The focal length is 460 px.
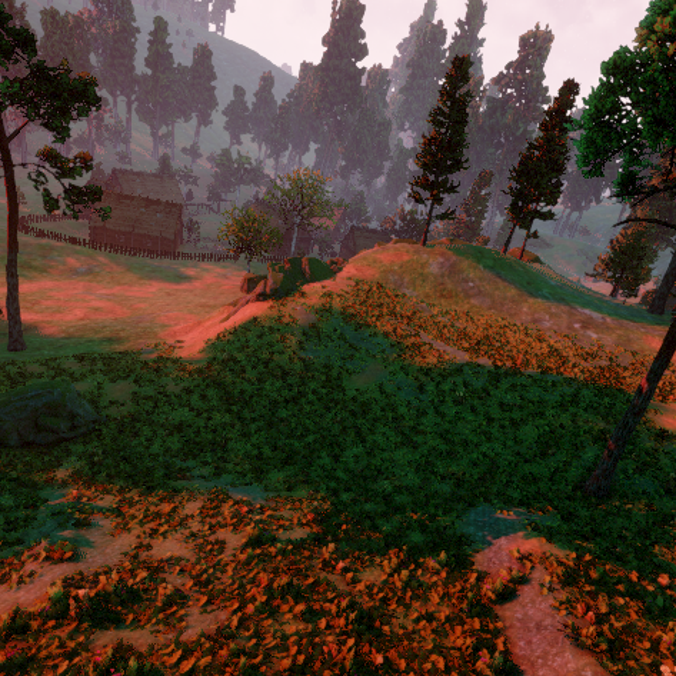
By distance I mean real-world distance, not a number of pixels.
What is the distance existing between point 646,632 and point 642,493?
8.90 m

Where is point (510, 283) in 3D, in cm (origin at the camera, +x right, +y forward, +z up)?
(1632, 4172, 505)

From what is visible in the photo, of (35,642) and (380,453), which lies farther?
(380,453)

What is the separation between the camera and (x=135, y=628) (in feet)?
32.2

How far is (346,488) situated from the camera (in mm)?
18283

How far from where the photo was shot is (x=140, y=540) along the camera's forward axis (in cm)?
1434

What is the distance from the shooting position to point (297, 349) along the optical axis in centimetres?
3040

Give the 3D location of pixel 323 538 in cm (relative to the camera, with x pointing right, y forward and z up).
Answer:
(-40, 1439, -634)

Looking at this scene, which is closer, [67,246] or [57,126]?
[57,126]

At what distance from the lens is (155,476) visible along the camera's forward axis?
746 inches

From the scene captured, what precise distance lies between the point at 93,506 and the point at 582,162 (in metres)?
19.9

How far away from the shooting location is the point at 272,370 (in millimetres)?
28961

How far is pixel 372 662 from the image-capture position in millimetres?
9116

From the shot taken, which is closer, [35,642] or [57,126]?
[35,642]

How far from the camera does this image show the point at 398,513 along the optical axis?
1631cm

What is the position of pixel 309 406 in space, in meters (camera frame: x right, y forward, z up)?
(-1.49, 25.68, -3.87)

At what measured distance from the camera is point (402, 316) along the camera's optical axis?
3496cm

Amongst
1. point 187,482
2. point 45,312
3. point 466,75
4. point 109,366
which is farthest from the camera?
point 45,312

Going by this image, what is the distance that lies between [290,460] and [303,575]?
886cm

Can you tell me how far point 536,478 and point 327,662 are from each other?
1266cm

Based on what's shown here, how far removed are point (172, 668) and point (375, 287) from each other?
32492 mm

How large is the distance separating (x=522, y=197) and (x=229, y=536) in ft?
136

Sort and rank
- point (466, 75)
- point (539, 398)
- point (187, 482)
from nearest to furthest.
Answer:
point (187, 482)
point (539, 398)
point (466, 75)
